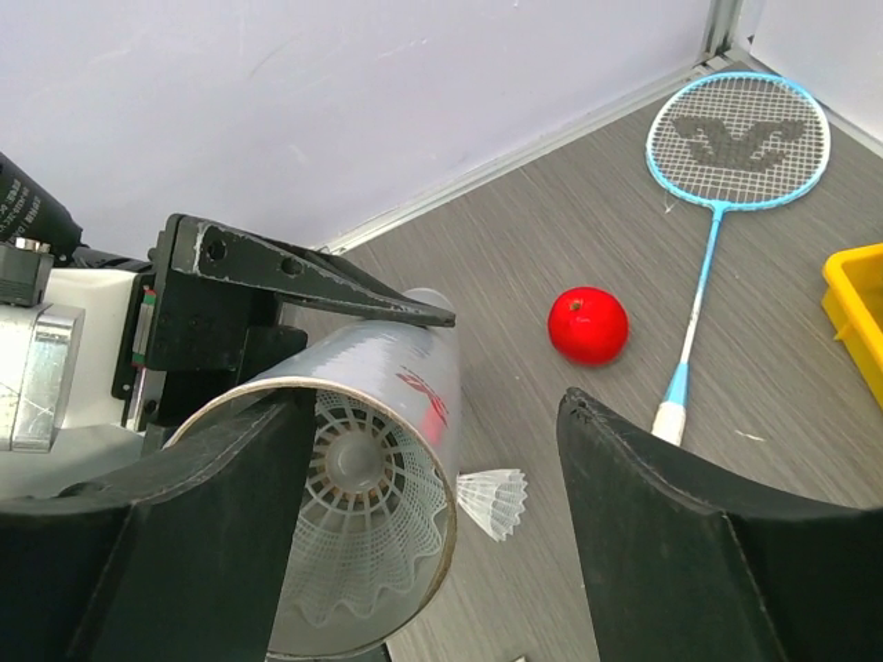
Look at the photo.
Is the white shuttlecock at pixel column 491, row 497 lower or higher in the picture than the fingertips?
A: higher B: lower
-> B
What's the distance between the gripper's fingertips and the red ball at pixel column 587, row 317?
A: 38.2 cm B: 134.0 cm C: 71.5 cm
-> A
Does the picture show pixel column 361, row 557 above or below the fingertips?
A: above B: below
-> B
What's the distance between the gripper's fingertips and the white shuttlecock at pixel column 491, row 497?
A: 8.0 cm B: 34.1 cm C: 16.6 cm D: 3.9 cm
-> B
